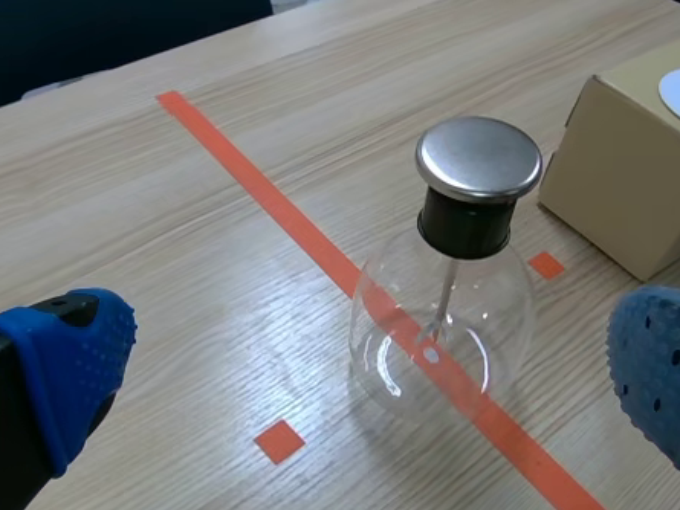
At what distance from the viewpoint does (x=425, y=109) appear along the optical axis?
519mm

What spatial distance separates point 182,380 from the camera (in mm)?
336

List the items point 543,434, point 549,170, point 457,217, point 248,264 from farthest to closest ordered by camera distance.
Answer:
point 549,170 > point 248,264 > point 543,434 > point 457,217

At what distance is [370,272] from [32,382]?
223 mm

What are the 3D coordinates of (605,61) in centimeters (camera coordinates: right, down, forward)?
(25.3, -18.4, 58.7)

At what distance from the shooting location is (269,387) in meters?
0.34

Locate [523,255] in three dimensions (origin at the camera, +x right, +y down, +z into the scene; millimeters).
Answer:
(124, 1, 412)

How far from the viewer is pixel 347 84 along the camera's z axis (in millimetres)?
540

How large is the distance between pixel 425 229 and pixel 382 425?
0.12 meters

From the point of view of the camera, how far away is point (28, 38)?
0.56 metres

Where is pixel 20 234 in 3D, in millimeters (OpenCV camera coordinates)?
(-219, -14, 405)

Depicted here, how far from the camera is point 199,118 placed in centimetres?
50.0

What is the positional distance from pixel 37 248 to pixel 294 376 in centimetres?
20.1

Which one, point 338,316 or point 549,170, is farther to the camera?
point 549,170

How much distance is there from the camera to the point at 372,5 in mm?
640

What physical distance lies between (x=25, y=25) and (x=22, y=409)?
0.58 meters

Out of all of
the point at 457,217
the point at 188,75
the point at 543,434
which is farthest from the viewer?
the point at 188,75

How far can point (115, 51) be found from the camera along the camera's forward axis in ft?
1.97

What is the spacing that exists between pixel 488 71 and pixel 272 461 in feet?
1.36

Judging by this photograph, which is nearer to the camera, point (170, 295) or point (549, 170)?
point (170, 295)

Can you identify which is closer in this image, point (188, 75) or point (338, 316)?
point (338, 316)

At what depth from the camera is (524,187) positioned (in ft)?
0.75

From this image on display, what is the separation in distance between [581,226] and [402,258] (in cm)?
19.8
